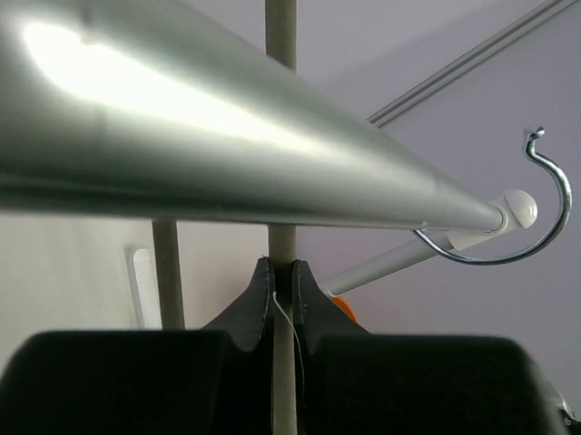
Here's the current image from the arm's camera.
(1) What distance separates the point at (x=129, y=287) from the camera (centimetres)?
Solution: 57 cm
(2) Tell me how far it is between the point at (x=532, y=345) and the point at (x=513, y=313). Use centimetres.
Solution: 7 cm
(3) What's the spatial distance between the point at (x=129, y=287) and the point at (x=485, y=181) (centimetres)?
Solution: 73 cm
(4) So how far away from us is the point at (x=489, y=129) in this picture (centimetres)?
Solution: 74 cm
